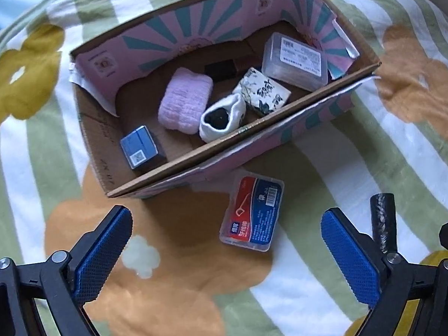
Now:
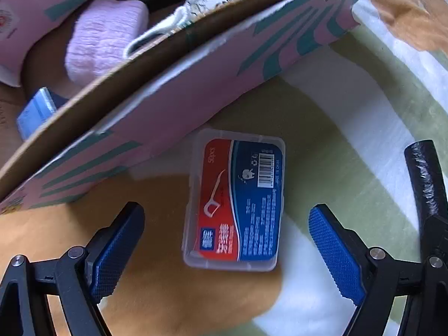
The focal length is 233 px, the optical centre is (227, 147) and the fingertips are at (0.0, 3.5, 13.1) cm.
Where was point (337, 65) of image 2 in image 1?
[331, 136]
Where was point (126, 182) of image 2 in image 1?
[187, 192]
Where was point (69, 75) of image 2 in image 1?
[159, 119]
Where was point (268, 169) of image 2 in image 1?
[273, 196]
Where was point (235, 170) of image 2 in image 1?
[255, 194]
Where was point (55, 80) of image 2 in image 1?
[145, 116]
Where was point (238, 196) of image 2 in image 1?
[254, 208]
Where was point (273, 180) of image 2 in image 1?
[274, 202]
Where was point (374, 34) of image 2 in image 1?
[368, 110]
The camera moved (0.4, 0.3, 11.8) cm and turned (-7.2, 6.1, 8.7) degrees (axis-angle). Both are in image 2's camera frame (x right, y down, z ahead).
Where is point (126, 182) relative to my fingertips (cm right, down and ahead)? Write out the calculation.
Same point in image 1: (187, 192)
Lens distortion: too large to triangulate
Depth: about 14.9 cm
Right of the camera: about -7.0 cm
Down from the camera: about 2.4 cm
Offset = (right, down, depth) - fingertips = (-7.0, 2.4, 14.9) - (0.0, 3.5, 13.1) = (-7.0, -1.1, 1.8) cm
Between the fingers? no
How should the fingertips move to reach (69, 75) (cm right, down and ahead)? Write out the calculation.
Same point in image 1: (159, 119)
Lens distortion: too large to triangulate
Depth: about 14.2 cm
Right of the camera: about -12.1 cm
Down from the camera: about -5.5 cm
Offset = (right, down, depth) - fingertips = (-12.1, -5.5, 14.2) - (0.0, 3.5, 13.1) = (-12.1, -9.0, 1.1) cm
Between the fingers? no
